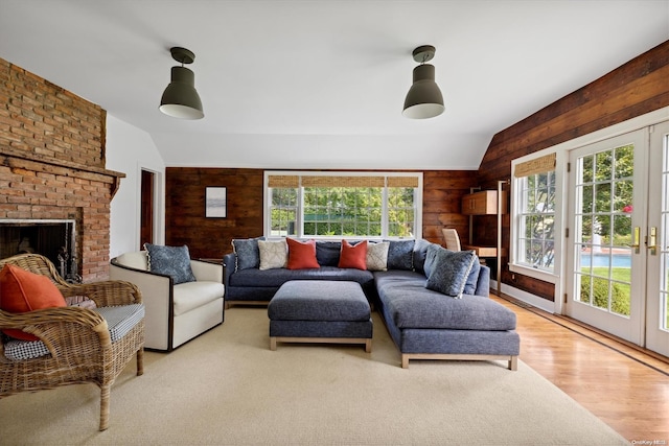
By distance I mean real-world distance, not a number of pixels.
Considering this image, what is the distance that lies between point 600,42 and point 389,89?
5.55ft

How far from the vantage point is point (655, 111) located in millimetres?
2395

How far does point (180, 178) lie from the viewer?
548 cm

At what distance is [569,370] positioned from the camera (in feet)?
7.22

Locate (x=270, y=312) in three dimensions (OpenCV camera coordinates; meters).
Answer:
(-0.53, 0.74, 2.46)

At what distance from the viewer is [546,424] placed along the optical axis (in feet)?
5.30

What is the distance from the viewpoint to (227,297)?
369cm

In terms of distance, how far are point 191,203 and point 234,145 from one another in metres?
1.41

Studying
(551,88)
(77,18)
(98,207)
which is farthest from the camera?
(98,207)

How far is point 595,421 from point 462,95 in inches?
118

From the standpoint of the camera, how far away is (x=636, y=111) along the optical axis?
257cm

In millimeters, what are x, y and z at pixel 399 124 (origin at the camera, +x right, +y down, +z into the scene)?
(939, -1412, 4277)

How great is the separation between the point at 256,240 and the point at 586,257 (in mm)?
3965

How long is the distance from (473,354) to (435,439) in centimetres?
88

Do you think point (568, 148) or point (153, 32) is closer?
point (153, 32)

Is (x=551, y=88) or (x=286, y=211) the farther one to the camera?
(x=286, y=211)

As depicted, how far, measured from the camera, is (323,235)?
557 cm

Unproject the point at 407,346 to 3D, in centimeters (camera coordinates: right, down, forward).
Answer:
(53, 90, 218)

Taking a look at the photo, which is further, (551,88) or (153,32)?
(551,88)

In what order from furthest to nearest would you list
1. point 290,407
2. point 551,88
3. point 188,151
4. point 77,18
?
point 188,151
point 551,88
point 77,18
point 290,407

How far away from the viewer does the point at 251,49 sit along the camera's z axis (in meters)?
2.41

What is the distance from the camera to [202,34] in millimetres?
2217

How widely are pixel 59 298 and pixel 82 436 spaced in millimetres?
752
